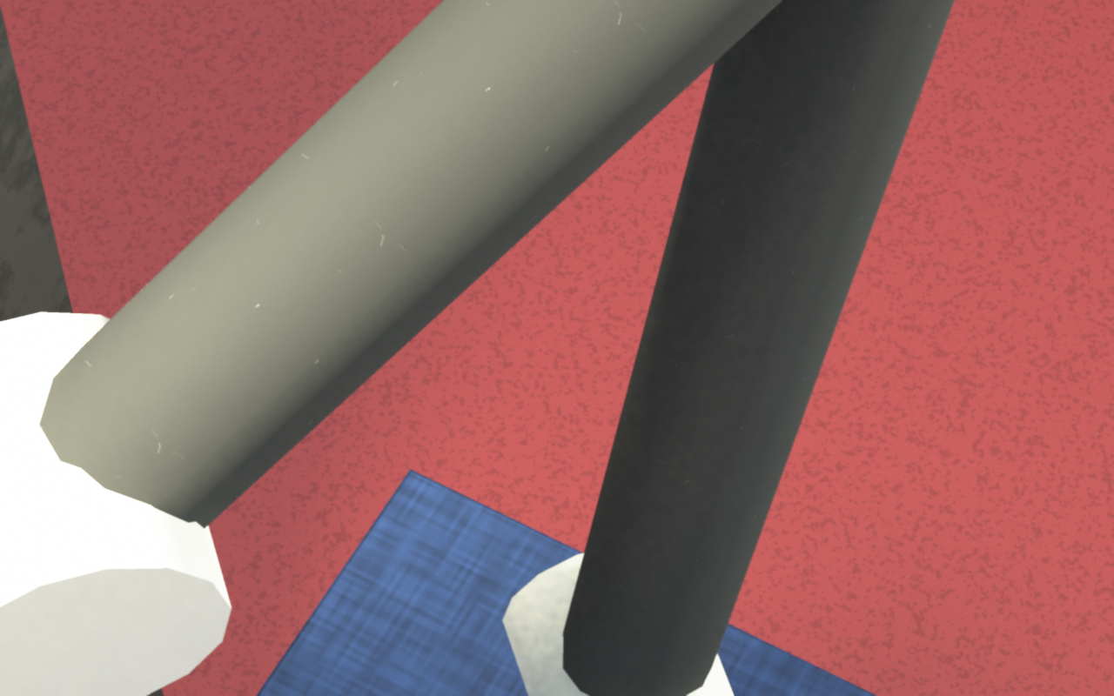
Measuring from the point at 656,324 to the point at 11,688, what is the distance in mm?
236

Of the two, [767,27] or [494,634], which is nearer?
[767,27]

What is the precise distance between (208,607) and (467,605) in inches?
20.39

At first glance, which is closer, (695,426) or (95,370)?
(95,370)

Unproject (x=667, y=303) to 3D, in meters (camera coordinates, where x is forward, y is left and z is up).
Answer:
(0.819, -0.034, 0.014)

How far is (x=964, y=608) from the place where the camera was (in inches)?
88.75

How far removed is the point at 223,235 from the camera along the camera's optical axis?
680 mm

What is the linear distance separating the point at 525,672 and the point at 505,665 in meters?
0.169

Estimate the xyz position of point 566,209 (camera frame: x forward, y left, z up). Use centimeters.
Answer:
(248.0, -0.8, 12.8)

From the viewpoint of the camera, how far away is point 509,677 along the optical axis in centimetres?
119.6

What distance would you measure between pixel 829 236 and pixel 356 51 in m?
1.853

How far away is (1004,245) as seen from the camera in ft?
8.087

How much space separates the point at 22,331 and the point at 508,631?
0.374 metres

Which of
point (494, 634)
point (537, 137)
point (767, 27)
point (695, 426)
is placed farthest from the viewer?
point (494, 634)

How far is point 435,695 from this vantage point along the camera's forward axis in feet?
3.906

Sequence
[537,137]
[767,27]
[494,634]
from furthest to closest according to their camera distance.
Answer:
[494,634]
[767,27]
[537,137]

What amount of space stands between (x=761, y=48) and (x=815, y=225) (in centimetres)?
6.7

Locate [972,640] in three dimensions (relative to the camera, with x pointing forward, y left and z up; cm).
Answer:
(223.7, -34.6, -24.4)

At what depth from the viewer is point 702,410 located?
2.744ft

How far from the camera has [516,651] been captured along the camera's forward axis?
3.406ft

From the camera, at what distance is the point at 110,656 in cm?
70.8

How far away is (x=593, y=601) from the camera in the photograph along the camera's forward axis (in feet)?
3.143

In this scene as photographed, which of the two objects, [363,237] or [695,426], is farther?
[695,426]
